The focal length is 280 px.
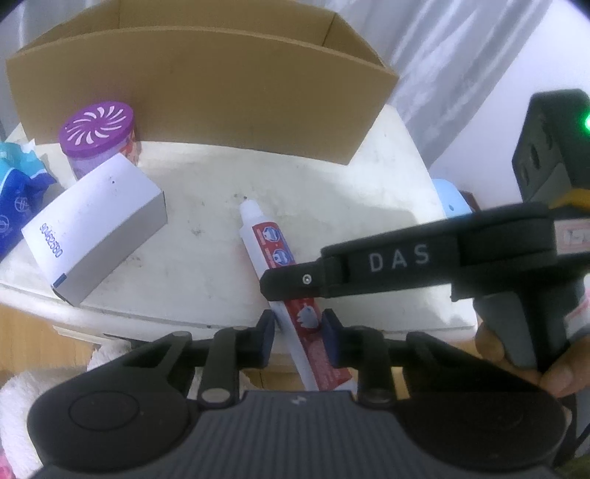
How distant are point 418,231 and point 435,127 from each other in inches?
34.72

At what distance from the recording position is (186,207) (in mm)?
194

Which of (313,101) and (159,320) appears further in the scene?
(313,101)

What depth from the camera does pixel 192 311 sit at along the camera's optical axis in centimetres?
16.1

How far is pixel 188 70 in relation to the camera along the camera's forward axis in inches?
6.61

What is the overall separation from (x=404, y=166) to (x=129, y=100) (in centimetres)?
30.6

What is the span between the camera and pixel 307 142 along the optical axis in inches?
9.80

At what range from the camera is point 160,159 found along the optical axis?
20.7cm

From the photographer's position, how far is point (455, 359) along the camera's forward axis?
0.242 feet

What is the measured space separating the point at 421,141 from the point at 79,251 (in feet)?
3.10

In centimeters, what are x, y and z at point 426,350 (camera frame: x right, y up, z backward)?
(4.5, -3.5, -8.4)

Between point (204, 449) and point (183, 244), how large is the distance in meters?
0.16

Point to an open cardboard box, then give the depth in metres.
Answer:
(192, 85), 0.180 metres

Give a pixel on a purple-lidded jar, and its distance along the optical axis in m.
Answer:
(98,138), 0.155 m

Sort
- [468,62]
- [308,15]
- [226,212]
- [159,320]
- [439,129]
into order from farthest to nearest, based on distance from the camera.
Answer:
[439,129], [468,62], [308,15], [226,212], [159,320]

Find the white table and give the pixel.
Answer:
(313,192)

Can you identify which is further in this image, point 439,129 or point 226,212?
point 439,129

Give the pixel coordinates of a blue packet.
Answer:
[18, 199]

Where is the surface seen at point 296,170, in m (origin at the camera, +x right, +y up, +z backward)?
(0.001, 0.074, -0.247)

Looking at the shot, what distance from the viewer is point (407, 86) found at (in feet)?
1.98

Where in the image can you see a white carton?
(96, 228)

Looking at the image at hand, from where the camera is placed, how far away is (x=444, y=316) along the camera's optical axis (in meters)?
0.22
